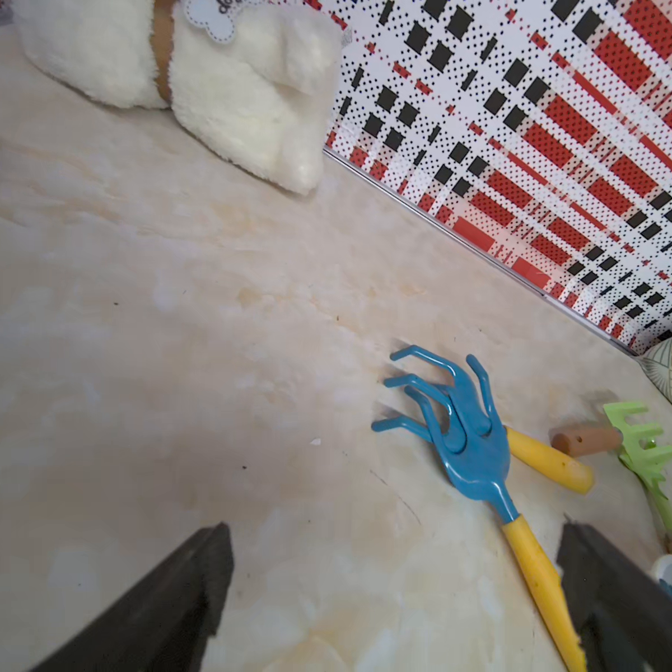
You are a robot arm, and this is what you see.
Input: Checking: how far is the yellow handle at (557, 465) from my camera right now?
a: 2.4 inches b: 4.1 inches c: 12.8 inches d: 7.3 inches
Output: c
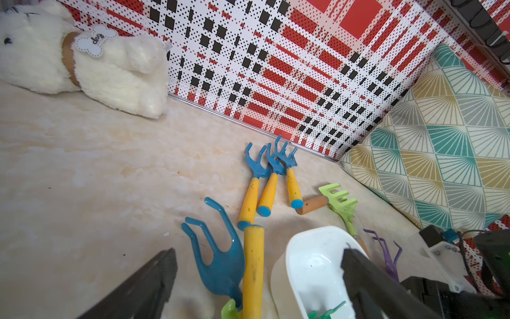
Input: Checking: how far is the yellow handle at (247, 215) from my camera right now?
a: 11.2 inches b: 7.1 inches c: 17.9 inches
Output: a
